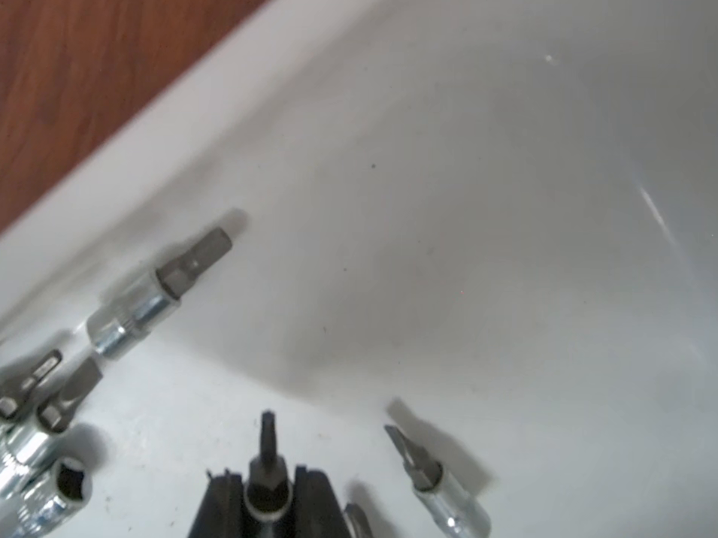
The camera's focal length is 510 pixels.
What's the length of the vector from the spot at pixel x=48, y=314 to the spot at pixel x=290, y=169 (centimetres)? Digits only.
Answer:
6.1
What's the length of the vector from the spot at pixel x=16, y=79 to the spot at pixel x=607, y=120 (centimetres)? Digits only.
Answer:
12.4
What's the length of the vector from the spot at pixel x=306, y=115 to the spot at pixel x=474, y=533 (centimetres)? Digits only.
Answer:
10.9
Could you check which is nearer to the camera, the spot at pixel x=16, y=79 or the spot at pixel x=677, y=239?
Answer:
spot at pixel x=16, y=79
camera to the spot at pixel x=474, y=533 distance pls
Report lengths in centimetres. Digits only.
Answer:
14.5
